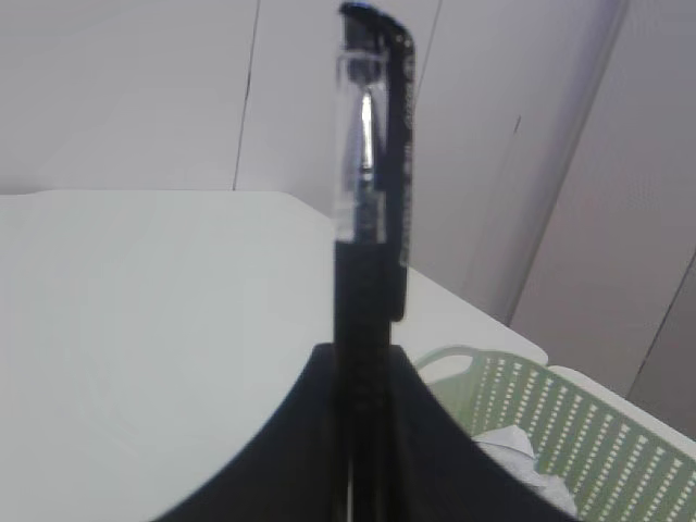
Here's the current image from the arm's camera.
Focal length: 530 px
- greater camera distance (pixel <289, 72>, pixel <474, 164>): Pixel <474, 164>
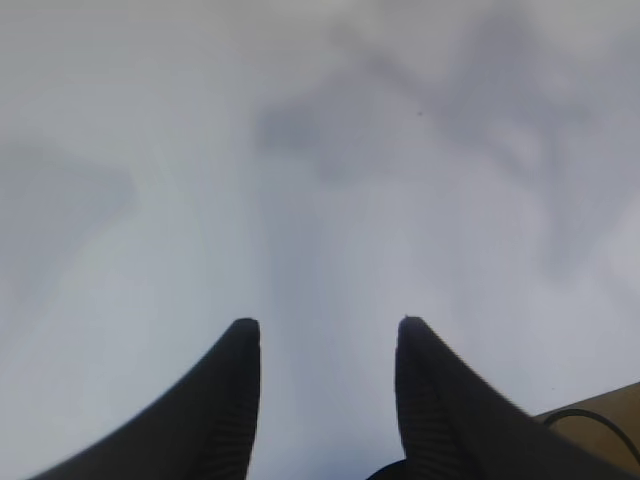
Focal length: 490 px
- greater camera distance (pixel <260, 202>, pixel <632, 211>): Pixel <632, 211>
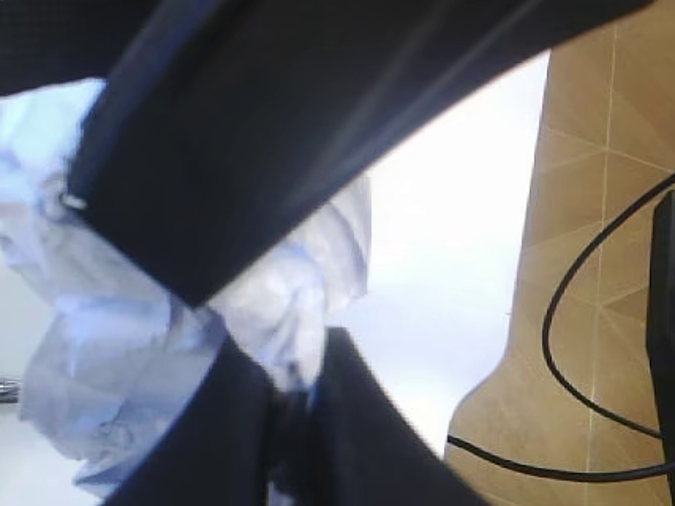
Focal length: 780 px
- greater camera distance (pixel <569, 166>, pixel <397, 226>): Pixel <569, 166>
